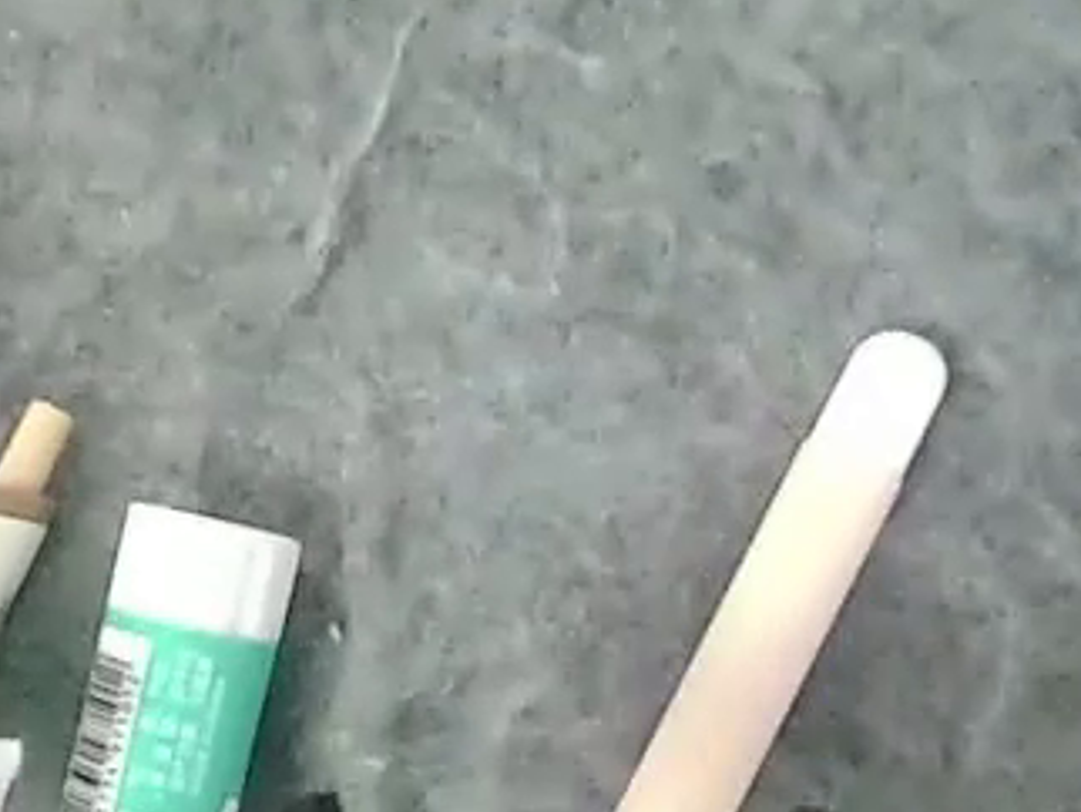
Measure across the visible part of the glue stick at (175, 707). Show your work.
True span ≈ 1.9 cm
Edge pixels: (89, 688), (256, 726)
Span in pixels = √((256 - 89)² + (726 - 688)²) = 171 px
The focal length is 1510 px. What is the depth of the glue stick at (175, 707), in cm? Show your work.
Distance = focal length · true span / span in pixels = 1510 · 1.9 / 171 = 16.8 cm
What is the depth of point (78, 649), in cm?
18.4
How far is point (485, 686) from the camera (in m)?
0.181
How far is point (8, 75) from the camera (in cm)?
18.7
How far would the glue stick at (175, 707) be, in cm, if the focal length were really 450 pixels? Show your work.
Distance = focal length · true span / span in pixels = 450 · 1.9 / 171 = 5.0 cm
